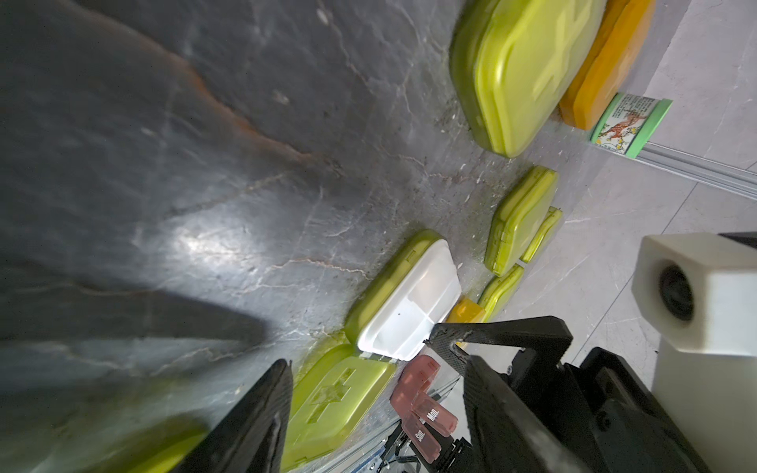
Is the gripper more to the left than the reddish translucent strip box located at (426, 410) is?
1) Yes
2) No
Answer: 1) Yes
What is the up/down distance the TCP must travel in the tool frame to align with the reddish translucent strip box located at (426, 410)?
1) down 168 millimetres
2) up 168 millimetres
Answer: 1) down 168 millimetres
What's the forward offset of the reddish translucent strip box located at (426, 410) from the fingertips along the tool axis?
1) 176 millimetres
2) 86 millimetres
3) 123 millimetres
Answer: 2) 86 millimetres
